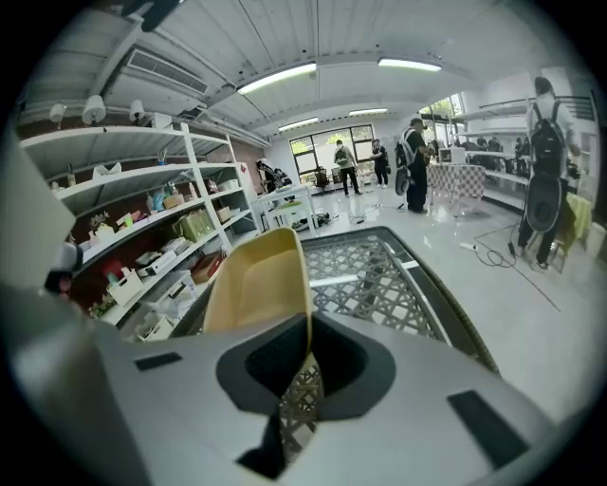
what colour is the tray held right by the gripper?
yellow
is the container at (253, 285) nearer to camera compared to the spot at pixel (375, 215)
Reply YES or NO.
YES
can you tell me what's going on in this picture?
a gripper holds a tray over a table with a lattice pattern, in a bright room with cluttered shelves on the left and several people standing further back.
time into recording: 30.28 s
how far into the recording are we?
30.28 s
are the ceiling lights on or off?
they're on
